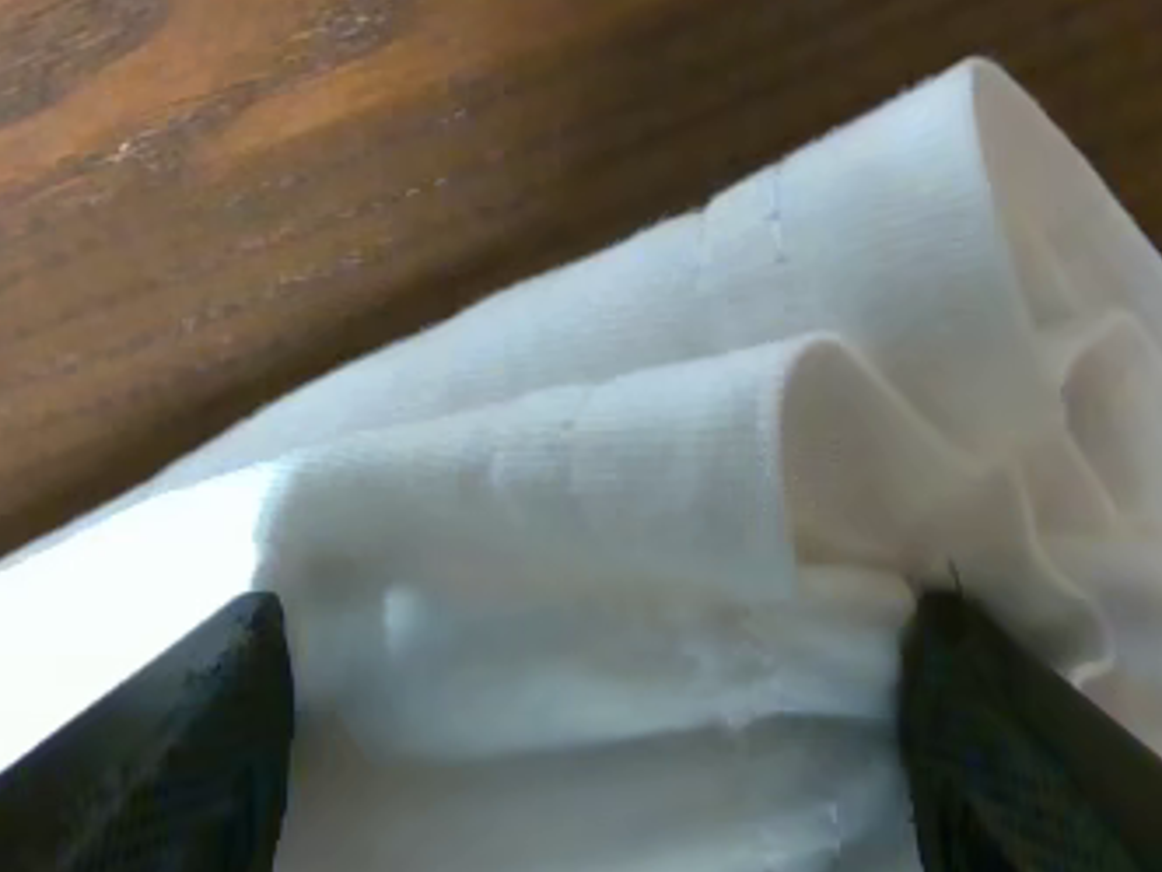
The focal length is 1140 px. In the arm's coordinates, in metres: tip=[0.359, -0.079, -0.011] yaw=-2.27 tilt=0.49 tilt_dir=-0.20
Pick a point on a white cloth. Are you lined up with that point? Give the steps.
White cloth: at (596, 516)
Spot straight below the gripper: (603, 688)
Error right in the picture ≈ 0.001 m
Error up in the picture ≈ 0.016 m
Picture right, in the arm's axes = (cos(yaw), sin(yaw)) = (cos(-2.27), sin(-2.27)) = (-0.644, -0.765)
Picture up, in the arm's axes = (-sin(yaw), cos(yaw)) = (0.765, -0.644)
Move = error right × picture right + error up × picture up = 0.001 × (-0.644, -0.765) + 0.016 × (0.765, -0.644) = (0.012, -0.011) m
New position = tip + move = (0.359, -0.079) + (0.012, -0.011) = (0.371, -0.090) m
Distance to move = √(0.012² + (-0.011)²) = 0.016 m
Lined up (within 0.02 m)? 0.016 < 0.02, so yes
